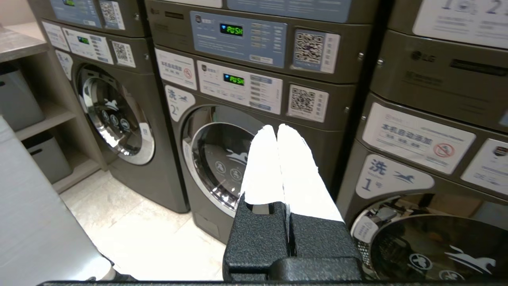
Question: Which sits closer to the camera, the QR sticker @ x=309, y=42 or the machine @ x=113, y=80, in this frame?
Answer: The QR sticker

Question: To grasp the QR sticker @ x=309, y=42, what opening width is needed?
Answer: 6.3 centimeters

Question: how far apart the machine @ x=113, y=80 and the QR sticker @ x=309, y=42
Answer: 90.8 centimeters

